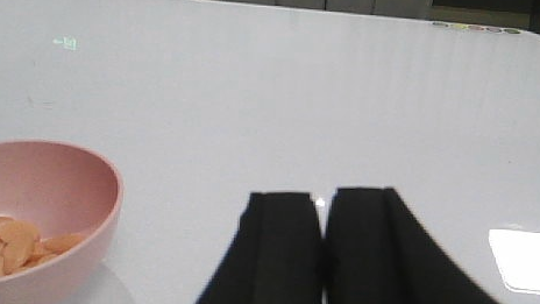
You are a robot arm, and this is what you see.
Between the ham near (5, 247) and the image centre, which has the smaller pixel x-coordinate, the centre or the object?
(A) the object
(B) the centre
(A) the object

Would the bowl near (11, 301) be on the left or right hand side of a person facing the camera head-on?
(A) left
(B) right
(B) right

